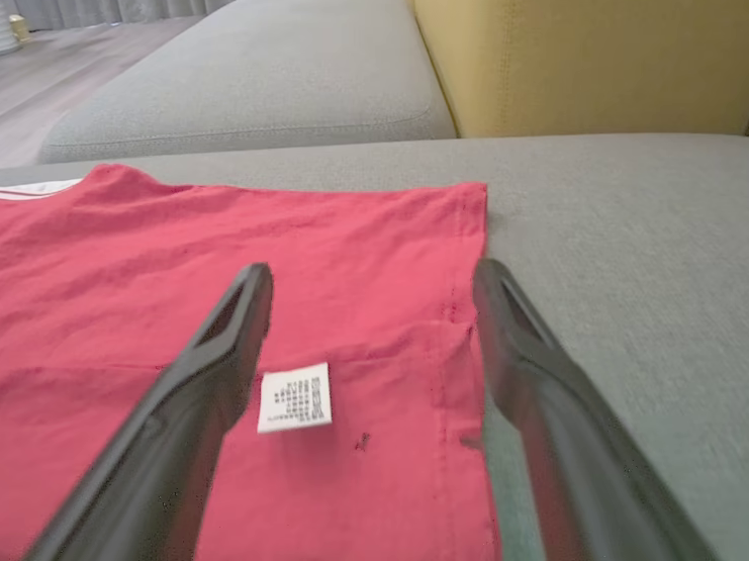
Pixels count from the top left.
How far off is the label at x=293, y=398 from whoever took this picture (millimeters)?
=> 182 millimeters
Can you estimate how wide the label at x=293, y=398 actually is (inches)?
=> 1.0 inches
